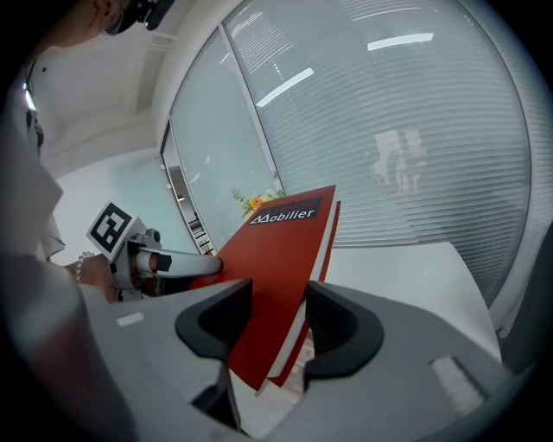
Give the depth of the spot at pixel column 316, row 297 relative to the camera.
A: 1.6 inches B: 3.4 inches
B
Can you tell how far the spot at pixel column 218, row 240 is from the camera?
A: 47.1 inches B: 21.9 inches
A
Of the spot at pixel column 296, row 149 and the spot at pixel column 167, row 142, which one is farther from the camera?
A: the spot at pixel column 296, row 149 B: the spot at pixel column 167, row 142
B
camera to the spot at pixel column 305, row 205 distance pls
A: 32.2 inches B: 14.8 inches C: 70.2 inches D: 6.8 inches
D
How far is the spot at pixel column 167, row 142 away from the spot at pixel column 384, row 260?
A: 100.9 inches B: 193.1 inches
A
What depth does the camera see the spot at pixel column 334, row 140 at?
A: 21.9 inches B: 44.5 inches C: 15.3 inches D: 31.2 inches
C
Distance of the spot at pixel column 384, row 260 from the lens?
A: 23.9 inches B: 13.5 inches C: 7.6 inches
B
